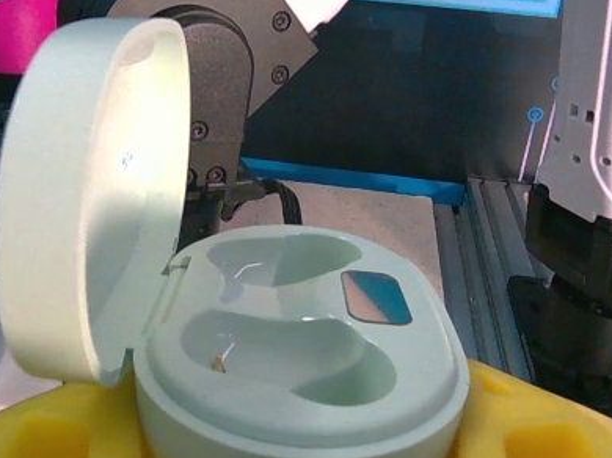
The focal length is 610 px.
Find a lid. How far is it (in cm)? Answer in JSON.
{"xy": [77, 283], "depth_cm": 6.5}
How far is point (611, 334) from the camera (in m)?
0.394
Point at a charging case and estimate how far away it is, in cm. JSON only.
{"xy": [297, 356], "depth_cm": 8.2}
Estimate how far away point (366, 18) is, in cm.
67.6
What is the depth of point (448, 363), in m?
0.078
